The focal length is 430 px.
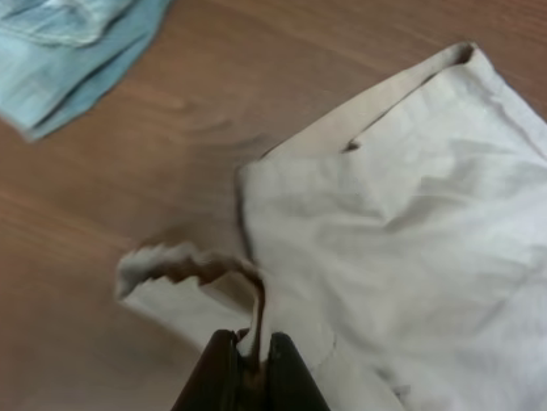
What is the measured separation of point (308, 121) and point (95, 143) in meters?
0.174

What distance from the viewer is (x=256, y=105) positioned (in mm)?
350

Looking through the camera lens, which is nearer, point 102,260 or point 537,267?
point 102,260

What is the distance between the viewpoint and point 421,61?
14.53 inches

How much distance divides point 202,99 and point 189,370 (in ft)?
0.708

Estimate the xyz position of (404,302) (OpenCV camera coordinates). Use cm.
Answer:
(10.6, 7.9, 35.1)

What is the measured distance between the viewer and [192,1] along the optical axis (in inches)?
13.78

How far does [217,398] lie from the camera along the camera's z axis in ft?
0.213

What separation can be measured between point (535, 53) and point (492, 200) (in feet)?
0.456

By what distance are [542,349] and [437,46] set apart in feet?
0.880

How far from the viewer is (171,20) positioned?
0.347m

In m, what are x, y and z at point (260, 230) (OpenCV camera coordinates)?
(-0.011, 0.020, 0.341)

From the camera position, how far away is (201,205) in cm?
33.9

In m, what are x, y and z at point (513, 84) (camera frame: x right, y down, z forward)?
(0.208, -0.105, 0.376)

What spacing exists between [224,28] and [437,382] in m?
0.338

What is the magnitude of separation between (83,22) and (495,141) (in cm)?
33.9

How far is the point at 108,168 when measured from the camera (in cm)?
33.3

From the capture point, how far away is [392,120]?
0.360 m

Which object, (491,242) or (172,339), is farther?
(491,242)

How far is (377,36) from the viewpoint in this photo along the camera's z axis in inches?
14.39
